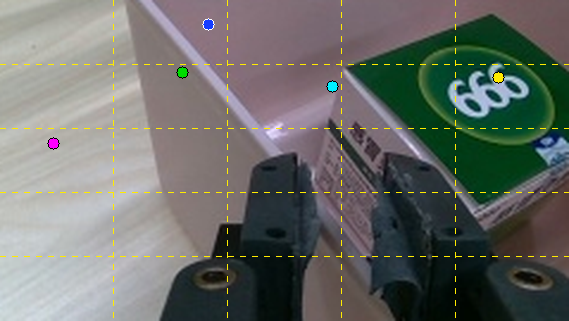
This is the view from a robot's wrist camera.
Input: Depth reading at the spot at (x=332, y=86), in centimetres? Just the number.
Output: 29.1
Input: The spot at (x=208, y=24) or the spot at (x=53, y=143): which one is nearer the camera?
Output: spot at (x=208, y=24)
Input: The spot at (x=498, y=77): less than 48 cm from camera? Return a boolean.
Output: true
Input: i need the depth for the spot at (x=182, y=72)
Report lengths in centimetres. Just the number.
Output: 13.0
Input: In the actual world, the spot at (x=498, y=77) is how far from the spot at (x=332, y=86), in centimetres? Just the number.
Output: 10.4
